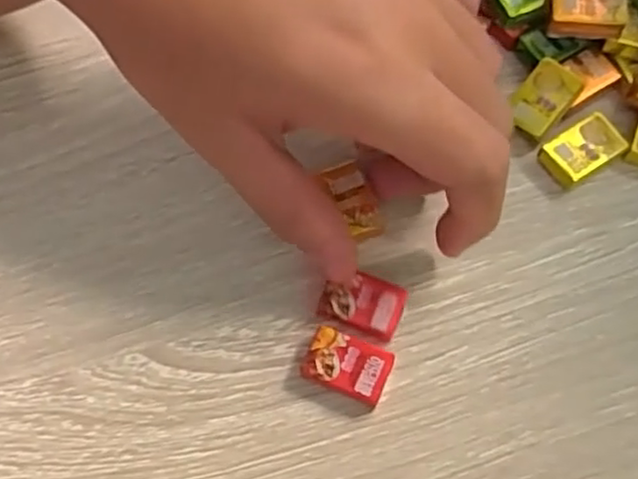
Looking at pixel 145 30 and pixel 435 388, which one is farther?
pixel 435 388

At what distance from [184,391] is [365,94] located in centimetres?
11.0

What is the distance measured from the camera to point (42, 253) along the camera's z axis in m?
0.238

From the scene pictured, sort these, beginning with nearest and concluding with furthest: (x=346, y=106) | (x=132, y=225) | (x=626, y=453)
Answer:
(x=346, y=106)
(x=626, y=453)
(x=132, y=225)

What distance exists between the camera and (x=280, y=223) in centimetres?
20.8

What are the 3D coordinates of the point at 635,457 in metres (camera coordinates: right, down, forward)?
(0.094, 0.065, 0.207)

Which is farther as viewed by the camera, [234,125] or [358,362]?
[358,362]

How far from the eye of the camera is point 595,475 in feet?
0.674

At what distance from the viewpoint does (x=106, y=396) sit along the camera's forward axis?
218 millimetres

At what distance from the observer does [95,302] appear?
23.1 cm

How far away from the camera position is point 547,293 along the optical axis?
227 mm

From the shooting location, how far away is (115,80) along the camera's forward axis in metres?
0.265

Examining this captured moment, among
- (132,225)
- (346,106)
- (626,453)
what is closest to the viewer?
(346,106)

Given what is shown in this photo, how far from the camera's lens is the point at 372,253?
235 millimetres

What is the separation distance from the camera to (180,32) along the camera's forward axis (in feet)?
0.566

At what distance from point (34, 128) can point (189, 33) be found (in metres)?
0.115

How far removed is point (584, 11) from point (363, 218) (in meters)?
0.106

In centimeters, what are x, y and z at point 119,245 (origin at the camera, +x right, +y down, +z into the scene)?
(-6.8, 0.2, 23.8)

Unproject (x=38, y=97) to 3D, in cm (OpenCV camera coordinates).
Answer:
(-10.6, -5.4, 26.4)

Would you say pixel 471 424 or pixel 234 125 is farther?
pixel 471 424

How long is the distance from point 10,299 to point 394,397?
131 mm

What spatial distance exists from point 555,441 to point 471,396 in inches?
1.08

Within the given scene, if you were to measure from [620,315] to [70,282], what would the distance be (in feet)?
0.595
